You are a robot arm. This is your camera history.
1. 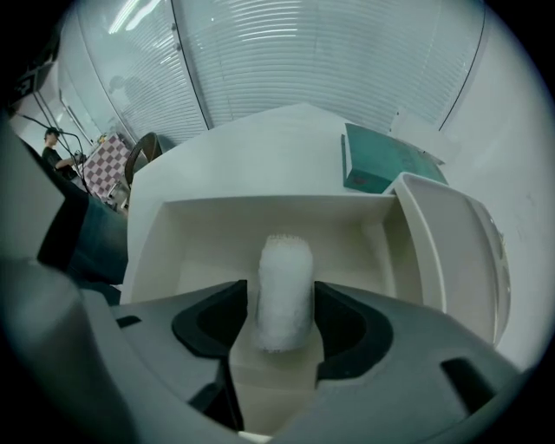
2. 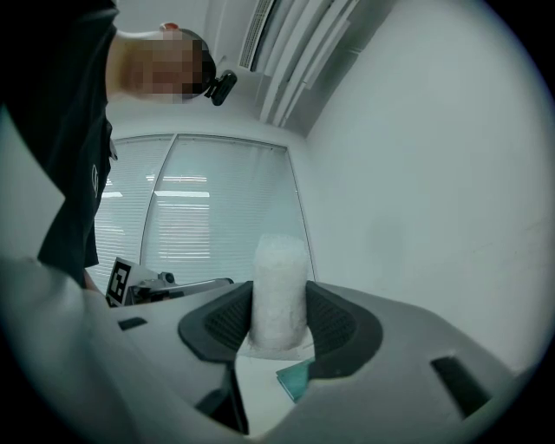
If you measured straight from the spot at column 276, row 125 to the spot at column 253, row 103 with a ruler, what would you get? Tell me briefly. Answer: Roughly 68.7 centimeters.
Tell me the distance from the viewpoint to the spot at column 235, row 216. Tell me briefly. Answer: Close to 86.1 centimeters.
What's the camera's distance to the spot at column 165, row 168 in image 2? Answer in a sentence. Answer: Its depth is about 81.4 centimeters.
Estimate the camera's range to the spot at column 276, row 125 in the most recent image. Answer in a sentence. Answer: That's 147.2 centimeters.
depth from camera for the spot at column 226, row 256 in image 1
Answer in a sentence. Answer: It's 13.5 centimeters away.
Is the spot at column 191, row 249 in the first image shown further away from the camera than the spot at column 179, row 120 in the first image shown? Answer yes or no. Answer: no
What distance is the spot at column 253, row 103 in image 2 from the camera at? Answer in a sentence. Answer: I'd say 159.8 centimeters.
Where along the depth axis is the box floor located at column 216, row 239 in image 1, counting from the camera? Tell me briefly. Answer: 14.3 centimeters from the camera.
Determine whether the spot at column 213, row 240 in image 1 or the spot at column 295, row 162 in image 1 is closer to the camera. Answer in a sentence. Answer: It's the spot at column 213, row 240 in image 1.
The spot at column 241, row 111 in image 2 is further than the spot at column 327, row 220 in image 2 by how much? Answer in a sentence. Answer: That's about 30.5 centimeters.
